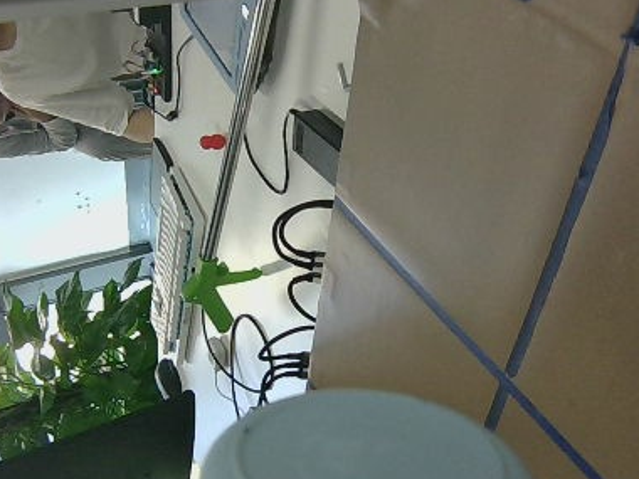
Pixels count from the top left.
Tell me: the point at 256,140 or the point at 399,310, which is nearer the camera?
The point at 399,310.

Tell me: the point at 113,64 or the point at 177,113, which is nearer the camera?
The point at 177,113.

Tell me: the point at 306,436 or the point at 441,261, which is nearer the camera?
The point at 306,436.

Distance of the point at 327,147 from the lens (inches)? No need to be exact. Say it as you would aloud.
Thirty-one inches.

